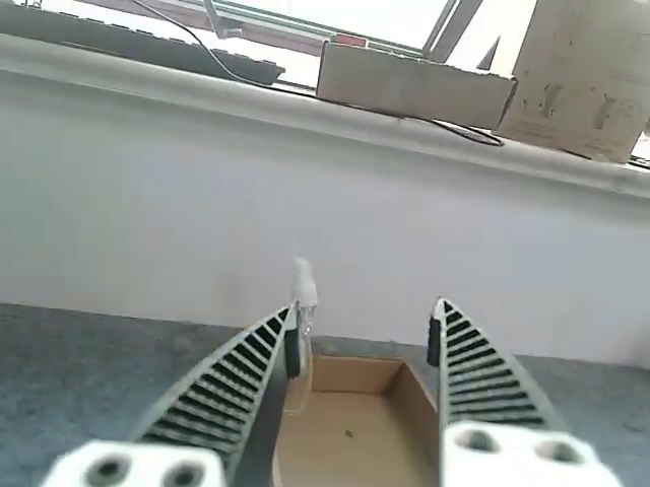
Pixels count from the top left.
Of the point at (x=181, y=426) and the point at (x=383, y=247), the one in front from the camera's view is the point at (x=181, y=426).
Seen from the camera, the point at (x=473, y=220) lies at a depth of 54.0 cm.
In camera coordinates, the point at (x=336, y=205) has a depth of 51.0 cm.
The depth at the point at (x=363, y=345) is 55.5 cm.
